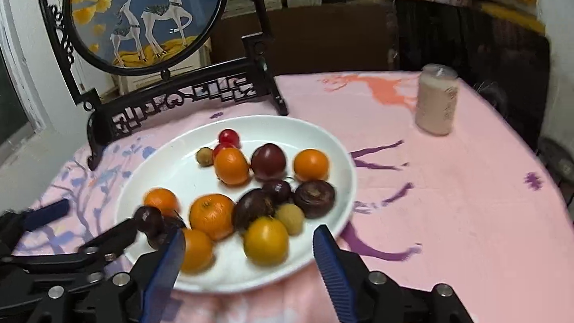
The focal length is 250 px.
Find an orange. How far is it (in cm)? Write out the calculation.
Pixel: (210, 212)
Endpoints: (188, 215), (231, 217)
Apparent size = sqrt((231 - 188)^2 + (217 - 215)^2) = 43 px
Real size: about 3.8 cm
Distance = focal length * real size / apparent size = 250 * 3.8 / 43 = 22.1 cm
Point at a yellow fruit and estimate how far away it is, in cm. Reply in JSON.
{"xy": [266, 241], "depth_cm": 17.2}
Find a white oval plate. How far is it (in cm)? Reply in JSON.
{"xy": [173, 168], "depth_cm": 31.9}
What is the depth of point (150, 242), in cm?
20.4
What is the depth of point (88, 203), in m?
0.320
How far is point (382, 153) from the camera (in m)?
0.274
